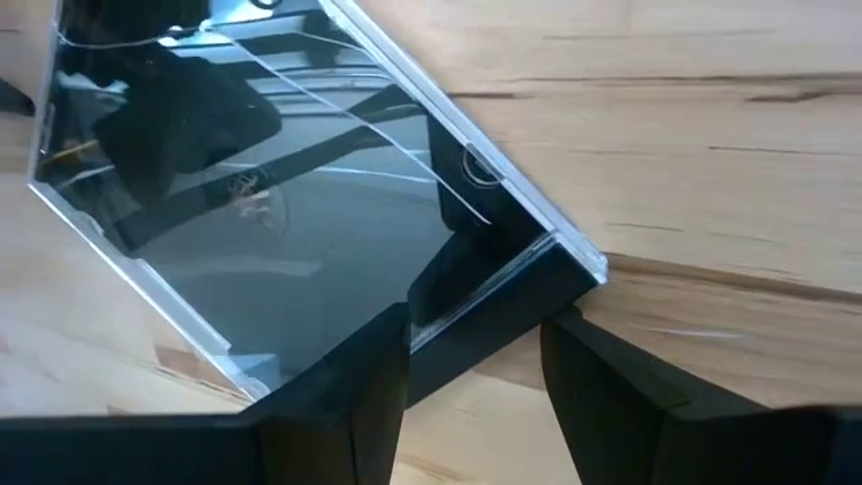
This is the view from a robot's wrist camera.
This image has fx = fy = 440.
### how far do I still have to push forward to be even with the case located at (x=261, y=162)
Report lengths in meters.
About 0.013 meters

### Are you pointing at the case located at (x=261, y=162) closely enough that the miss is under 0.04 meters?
No

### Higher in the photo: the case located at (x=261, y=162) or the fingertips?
The case located at (x=261, y=162)

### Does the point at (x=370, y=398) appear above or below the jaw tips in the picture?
Below

